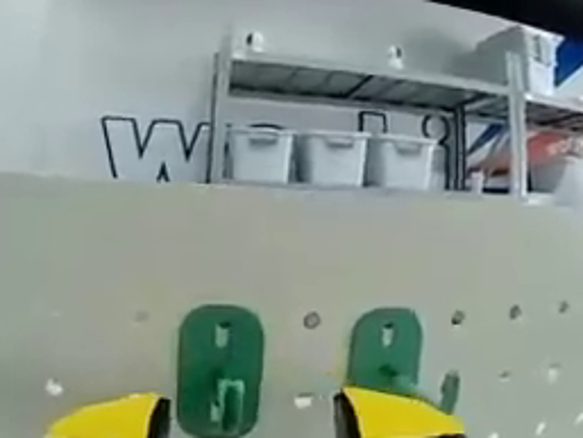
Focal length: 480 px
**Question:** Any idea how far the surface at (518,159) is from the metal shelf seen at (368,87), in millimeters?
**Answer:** ~862mm

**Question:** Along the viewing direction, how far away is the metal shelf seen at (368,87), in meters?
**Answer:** Around 2.411m.

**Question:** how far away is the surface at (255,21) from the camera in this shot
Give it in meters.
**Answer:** Looks like 2.568m.

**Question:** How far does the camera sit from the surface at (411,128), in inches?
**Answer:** Close to 111.4in.

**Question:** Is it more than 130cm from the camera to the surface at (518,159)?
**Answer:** yes

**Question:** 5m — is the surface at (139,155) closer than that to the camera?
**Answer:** yes

